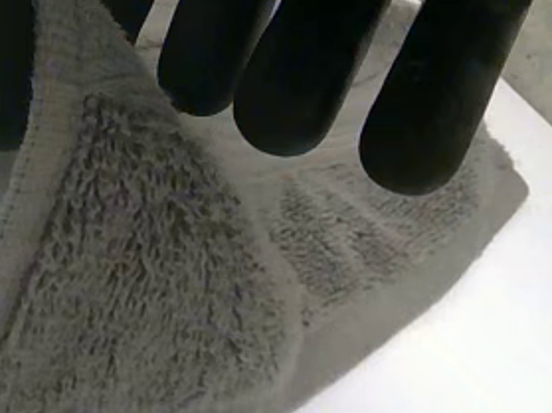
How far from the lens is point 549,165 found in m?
0.56

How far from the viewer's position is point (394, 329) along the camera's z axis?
0.37 meters

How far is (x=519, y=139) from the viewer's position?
567 millimetres

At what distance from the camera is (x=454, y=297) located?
0.41 metres

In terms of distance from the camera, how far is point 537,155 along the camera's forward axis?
0.56 metres

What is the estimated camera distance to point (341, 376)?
1.107ft
